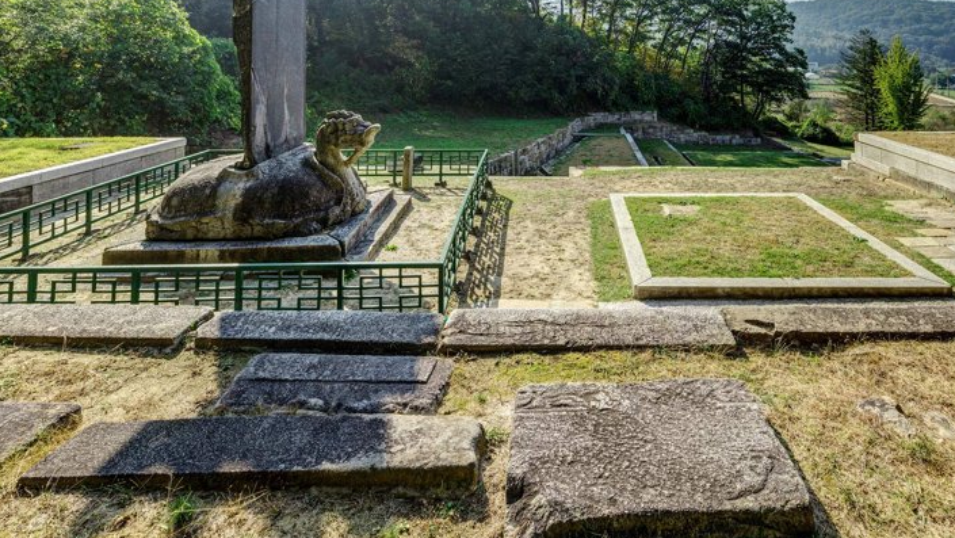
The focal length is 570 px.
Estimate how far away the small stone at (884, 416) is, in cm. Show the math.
Opposite edges: (859, 400), (915, 434)
Actual size ≈ 30.1 cm
Size in the image = √((915 - 859)² + (434 - 400)²) = 66 px
Distance = focal length × actual size / size in the image = 570 × 30.1 / 66 = 260.0 cm
